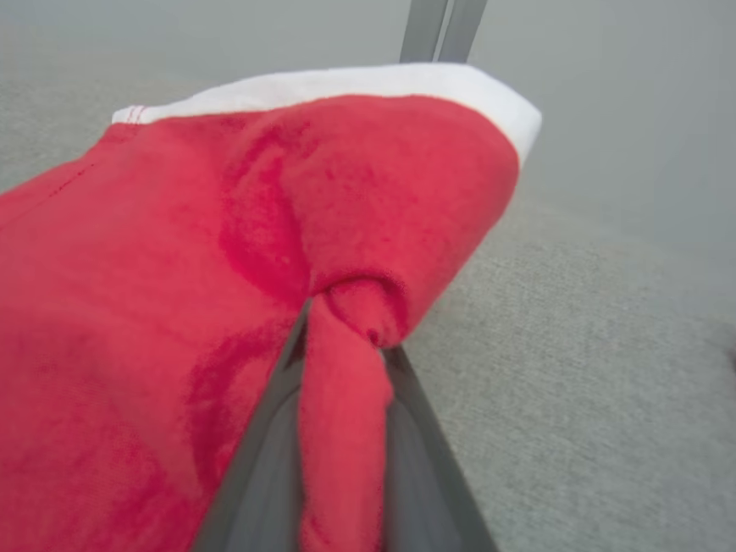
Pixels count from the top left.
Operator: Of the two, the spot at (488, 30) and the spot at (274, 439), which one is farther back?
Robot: The spot at (488, 30).
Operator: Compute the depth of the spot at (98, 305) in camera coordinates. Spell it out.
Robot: Twelve centimetres.
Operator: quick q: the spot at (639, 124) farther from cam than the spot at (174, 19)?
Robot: No.
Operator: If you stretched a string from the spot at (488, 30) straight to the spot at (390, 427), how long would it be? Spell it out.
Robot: Forty-nine centimetres.
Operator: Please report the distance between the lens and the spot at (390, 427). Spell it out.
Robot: Seven centimetres.
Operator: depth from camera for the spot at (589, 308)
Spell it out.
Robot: Nineteen centimetres.
